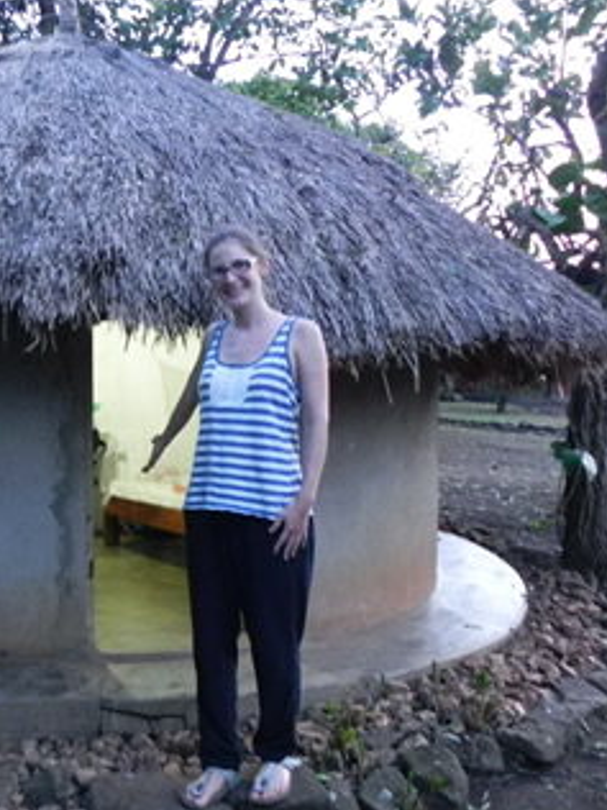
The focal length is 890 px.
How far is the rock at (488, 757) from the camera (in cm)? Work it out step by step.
Endpoints: (485, 734), (485, 774)
Actual size: about 14.8 cm
Size in the image = 774 - 734 = 40 px
Distance from the camera = focal length * actual size / size in the image = 890 * 14.8 / 40 = 329.3 cm
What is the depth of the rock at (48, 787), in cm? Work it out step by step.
Endpoints: (22, 787), (74, 787)
Actual size: about 17.0 cm
Size in the image = 74 - 22 = 52 px
Distance from the camera = focal length * actual size / size in the image = 890 * 17.0 / 52 = 291.0 cm
